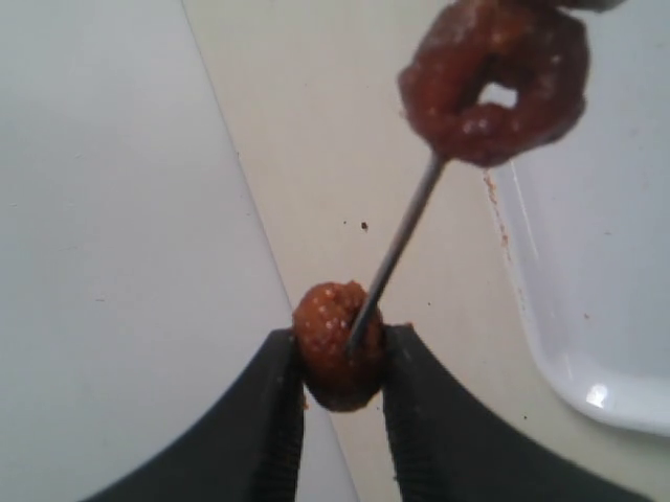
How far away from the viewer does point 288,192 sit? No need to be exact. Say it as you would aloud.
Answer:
fourteen inches
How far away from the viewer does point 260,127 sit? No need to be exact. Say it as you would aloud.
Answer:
fourteen inches
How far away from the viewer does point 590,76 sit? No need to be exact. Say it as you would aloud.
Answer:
eight inches
